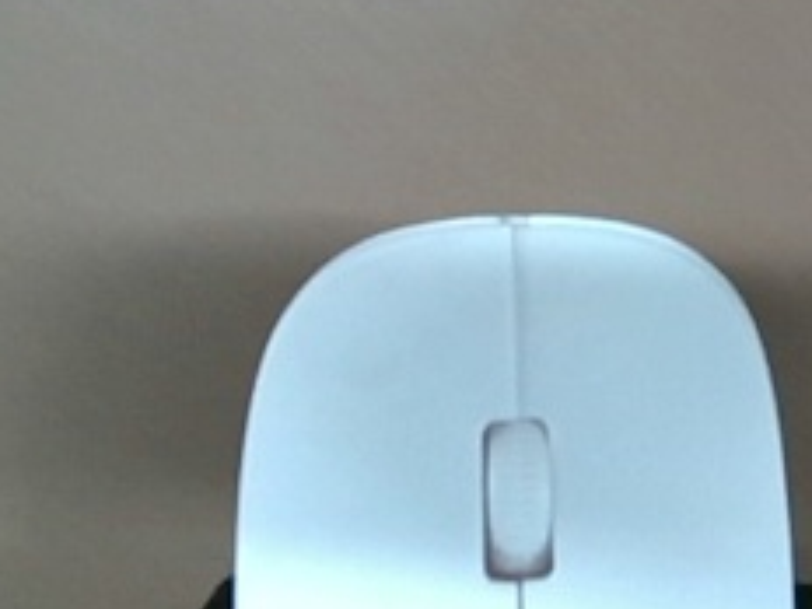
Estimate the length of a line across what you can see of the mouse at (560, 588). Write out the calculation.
True span ≈ 5.4 cm
Endpoints: (236, 588), (792, 588)
Span in the image = 792 - 236 = 556 px
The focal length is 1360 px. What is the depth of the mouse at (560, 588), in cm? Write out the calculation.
Distance = focal length * true span / span in the image = 1360 * 5.4 / 556 = 13.2 cm
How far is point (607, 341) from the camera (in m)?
0.138
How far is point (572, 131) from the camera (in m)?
0.178
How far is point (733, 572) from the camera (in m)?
0.132
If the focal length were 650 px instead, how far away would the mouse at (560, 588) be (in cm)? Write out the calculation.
Distance = focal length * true span / span in the image = 650 * 5.4 / 556 = 6.3 cm
